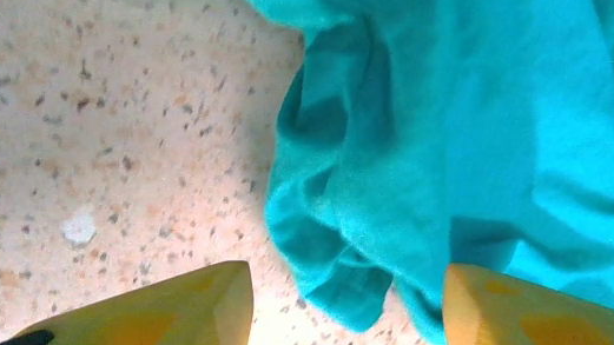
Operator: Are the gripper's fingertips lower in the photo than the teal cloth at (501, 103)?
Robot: yes
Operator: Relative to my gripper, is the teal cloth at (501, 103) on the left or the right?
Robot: right
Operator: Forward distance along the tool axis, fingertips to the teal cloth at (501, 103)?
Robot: 94 mm
